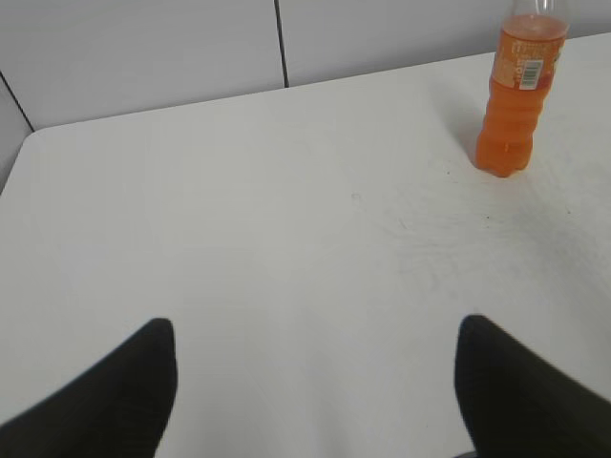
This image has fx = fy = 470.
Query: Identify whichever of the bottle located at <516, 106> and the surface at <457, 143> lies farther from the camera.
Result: The surface at <457, 143>.
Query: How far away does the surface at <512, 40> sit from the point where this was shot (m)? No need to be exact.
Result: 0.46 metres, roughly.
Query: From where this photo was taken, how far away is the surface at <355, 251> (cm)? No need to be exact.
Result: That's 48 centimetres.
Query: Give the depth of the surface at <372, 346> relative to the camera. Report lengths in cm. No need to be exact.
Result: Somewhere near 40 centimetres.
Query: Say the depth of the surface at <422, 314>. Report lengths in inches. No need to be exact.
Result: Its depth is about 16 inches.
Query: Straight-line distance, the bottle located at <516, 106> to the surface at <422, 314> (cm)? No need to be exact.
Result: Around 25 centimetres.
